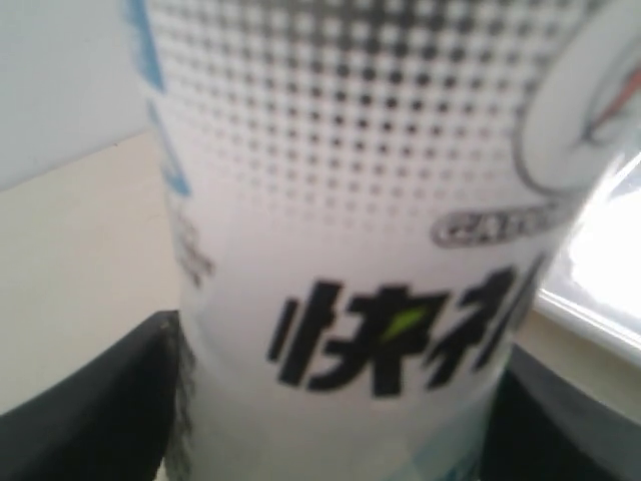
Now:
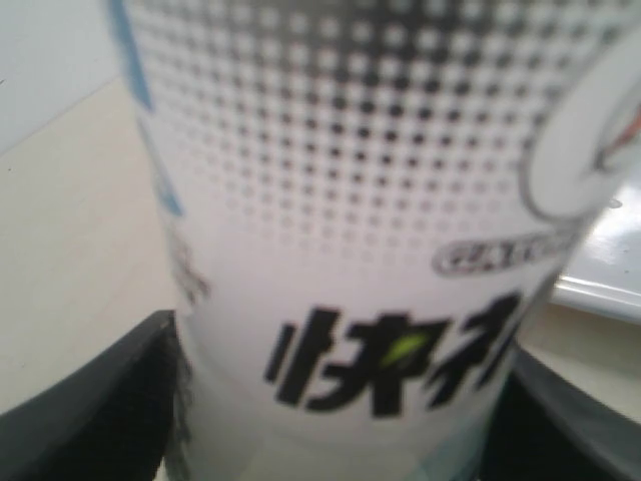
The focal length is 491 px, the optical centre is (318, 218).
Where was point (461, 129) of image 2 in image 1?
moved
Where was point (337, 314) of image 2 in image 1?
moved
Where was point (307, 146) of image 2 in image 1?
moved
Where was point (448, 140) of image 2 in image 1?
moved
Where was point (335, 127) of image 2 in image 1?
moved
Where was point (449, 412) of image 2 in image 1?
moved
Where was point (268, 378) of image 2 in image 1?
moved
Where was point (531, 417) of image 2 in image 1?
on the gripper
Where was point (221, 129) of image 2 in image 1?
moved
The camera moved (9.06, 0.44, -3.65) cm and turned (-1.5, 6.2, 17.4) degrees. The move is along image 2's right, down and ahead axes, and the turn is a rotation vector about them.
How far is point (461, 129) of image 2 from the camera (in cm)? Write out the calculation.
Match in image 1: it moved, so can't triangulate
Depth by eye ≈ 4.5 cm
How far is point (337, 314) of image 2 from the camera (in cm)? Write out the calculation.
Match in image 1: it moved, so can't triangulate
Depth by eye ≈ 5.4 cm
